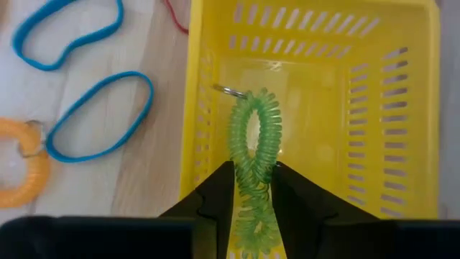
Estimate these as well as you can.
the orange coil sideways correction ... left 14.0 centimeters
the yellow bin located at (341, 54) alignment move from the gripper's centerline ... right 6.0 centimeters and up 5.0 centimeters
Image vertical correction to aim the jaws at the orange coil ... down
axial distance tip to the orange coil ... 2.1 centimeters
